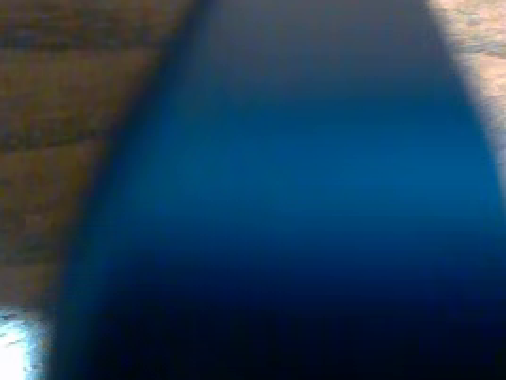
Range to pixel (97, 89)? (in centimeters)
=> 9.7 cm
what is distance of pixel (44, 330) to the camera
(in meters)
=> 0.105 m
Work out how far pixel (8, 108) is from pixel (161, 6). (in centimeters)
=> 2.8 cm
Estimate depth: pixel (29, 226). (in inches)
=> 3.9 in
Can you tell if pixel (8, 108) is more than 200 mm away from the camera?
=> No
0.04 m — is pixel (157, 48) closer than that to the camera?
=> No
